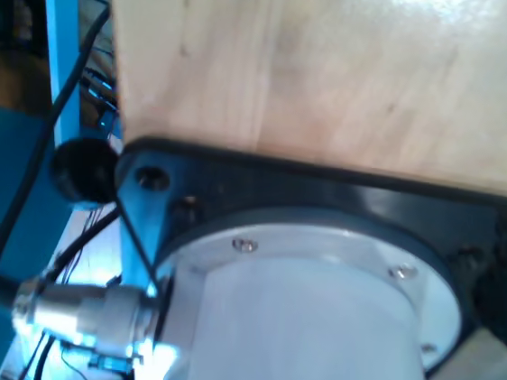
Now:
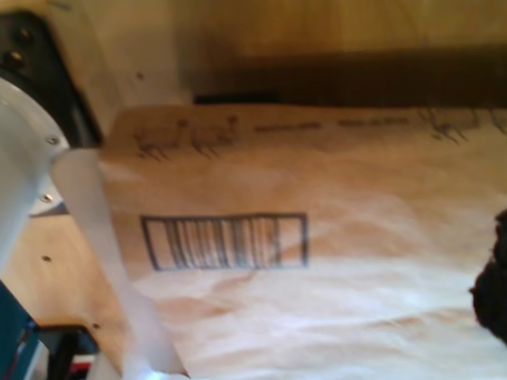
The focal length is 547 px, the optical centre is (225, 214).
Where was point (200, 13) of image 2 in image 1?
out of view
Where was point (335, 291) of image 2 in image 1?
out of view
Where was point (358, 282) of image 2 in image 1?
out of view
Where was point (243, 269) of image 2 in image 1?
out of view
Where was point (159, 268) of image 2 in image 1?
out of view
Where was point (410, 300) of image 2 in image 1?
out of view
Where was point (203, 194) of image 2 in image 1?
out of view
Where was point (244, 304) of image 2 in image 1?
out of view
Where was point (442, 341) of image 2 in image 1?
out of view
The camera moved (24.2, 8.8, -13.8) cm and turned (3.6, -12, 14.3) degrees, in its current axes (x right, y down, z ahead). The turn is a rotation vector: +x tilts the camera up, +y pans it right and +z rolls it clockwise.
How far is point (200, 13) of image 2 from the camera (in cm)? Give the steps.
Match in image 1: out of view, so can't triangulate
Estimated depth ≈ 28.5 cm
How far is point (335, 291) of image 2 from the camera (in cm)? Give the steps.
Match in image 1: out of view, so can't triangulate
Estimated depth ≈ 27.8 cm
